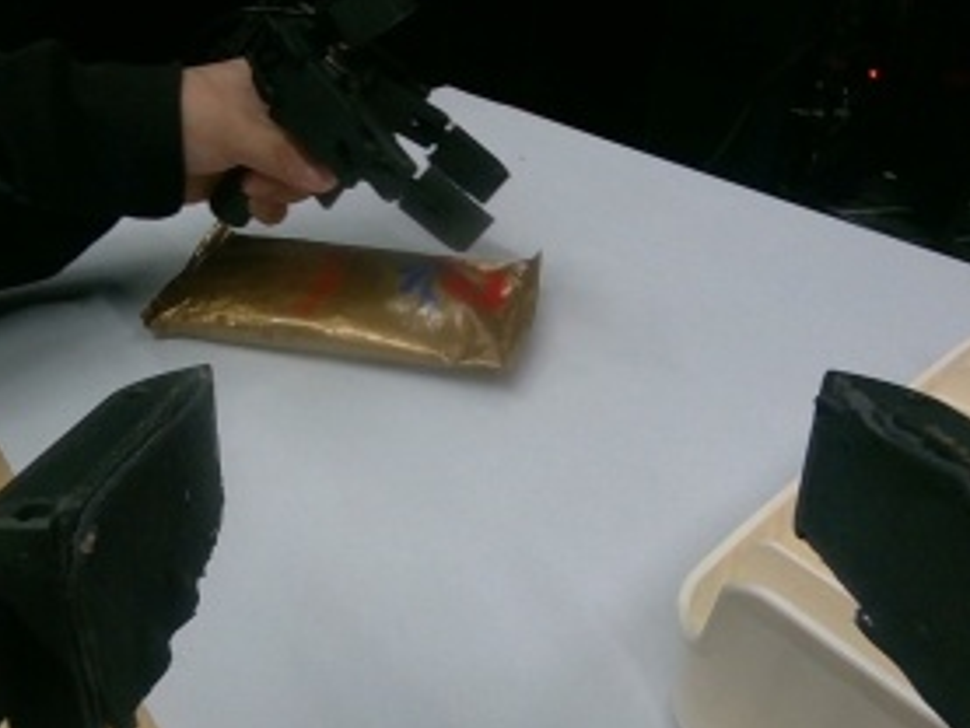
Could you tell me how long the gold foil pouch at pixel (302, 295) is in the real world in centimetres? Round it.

20 cm

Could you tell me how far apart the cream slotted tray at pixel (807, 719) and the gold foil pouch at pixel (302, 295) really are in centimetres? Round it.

29 cm

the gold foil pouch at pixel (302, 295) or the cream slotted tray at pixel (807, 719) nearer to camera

The cream slotted tray

